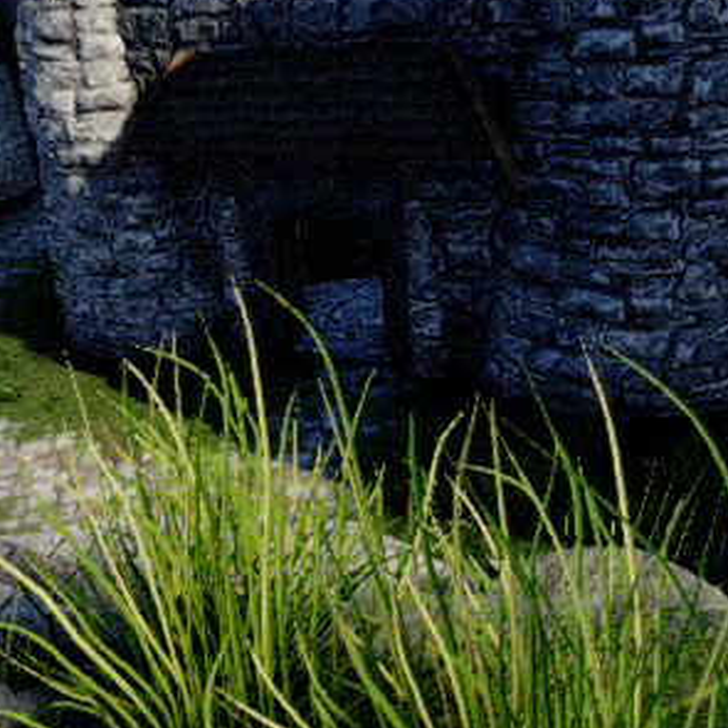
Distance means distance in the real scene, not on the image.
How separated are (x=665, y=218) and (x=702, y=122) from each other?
1.19 metres

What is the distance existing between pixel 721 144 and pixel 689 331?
2374mm

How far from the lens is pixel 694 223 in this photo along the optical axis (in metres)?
10.0

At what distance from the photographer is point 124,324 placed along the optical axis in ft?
45.3

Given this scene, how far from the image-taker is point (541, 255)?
11.2 metres

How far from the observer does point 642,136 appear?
9.55 meters

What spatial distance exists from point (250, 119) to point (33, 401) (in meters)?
6.25

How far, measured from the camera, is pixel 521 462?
34.6 ft

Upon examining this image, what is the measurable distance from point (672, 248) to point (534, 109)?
2.35 m

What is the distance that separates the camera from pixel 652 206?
9.96 meters

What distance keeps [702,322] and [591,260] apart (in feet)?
4.87

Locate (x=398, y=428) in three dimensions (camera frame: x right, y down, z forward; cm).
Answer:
(41, 82, 1186)

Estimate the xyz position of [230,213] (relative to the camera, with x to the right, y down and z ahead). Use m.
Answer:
(-2.22, -2.53, 12.69)

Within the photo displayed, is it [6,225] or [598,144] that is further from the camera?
[6,225]

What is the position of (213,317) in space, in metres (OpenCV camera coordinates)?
(-2.76, -0.90, 14.08)

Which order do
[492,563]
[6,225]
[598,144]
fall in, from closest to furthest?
1. [492,563]
2. [598,144]
3. [6,225]

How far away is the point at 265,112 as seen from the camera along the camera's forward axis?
11.0m

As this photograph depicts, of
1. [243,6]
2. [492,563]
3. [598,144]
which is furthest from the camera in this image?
[243,6]

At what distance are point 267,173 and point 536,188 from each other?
417 centimetres

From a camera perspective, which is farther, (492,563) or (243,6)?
(243,6)

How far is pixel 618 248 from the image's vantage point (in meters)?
10.4

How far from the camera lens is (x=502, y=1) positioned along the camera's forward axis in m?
9.82

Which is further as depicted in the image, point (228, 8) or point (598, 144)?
point (228, 8)
